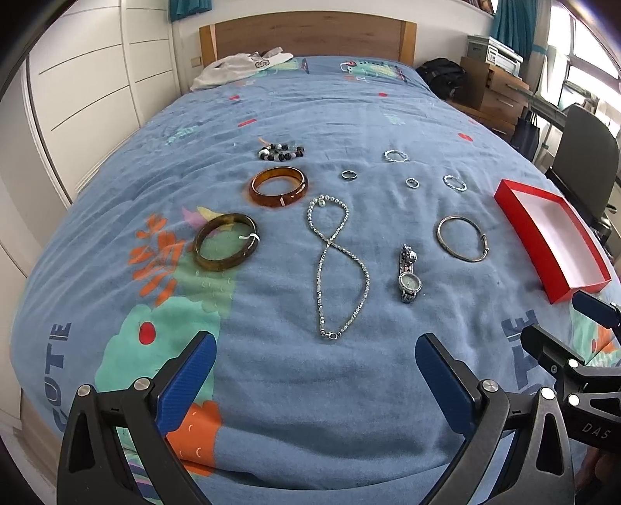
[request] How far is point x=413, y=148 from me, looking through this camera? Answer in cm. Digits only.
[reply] 37.2
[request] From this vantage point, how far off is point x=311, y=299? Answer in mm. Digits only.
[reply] 202
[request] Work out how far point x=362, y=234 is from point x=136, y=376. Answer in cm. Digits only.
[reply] 26.6
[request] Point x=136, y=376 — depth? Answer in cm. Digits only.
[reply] 15.4
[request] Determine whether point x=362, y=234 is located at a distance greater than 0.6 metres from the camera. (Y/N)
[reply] N.
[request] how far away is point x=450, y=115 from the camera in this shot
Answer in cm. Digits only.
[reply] 61.3
